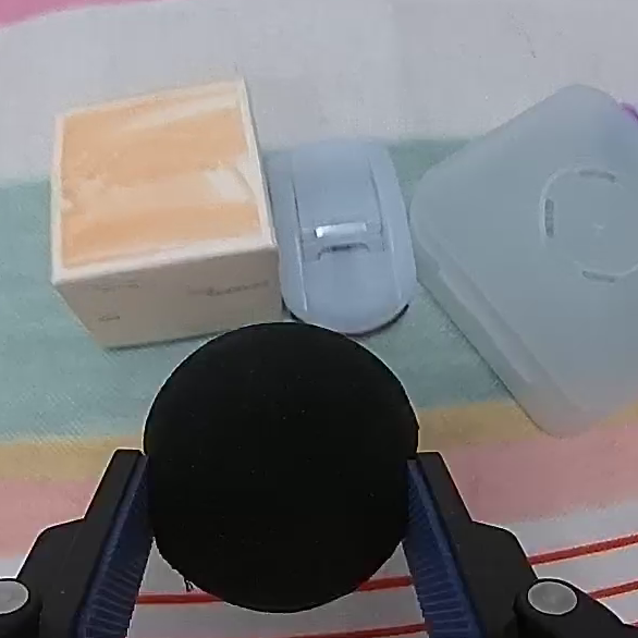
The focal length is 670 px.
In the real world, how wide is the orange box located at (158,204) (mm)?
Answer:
approx. 50 millimeters
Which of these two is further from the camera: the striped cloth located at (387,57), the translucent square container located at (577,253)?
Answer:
the striped cloth
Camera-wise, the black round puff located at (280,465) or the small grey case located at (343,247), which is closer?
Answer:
the black round puff
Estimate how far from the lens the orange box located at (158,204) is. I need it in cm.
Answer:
approx. 14.8 centimeters
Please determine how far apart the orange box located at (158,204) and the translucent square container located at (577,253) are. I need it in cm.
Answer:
approx. 10.5 centimeters
